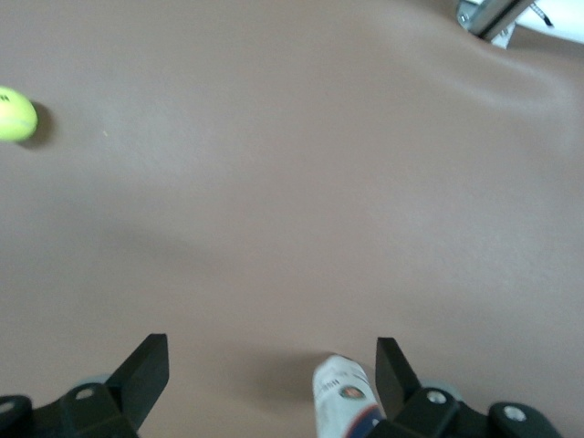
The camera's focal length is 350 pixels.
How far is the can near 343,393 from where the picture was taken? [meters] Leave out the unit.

0.396

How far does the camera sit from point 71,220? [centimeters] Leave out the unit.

50.9

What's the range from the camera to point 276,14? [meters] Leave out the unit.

0.496

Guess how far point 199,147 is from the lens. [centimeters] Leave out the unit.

50.3

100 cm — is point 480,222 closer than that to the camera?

Yes

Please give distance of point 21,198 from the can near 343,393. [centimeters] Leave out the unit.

51.9

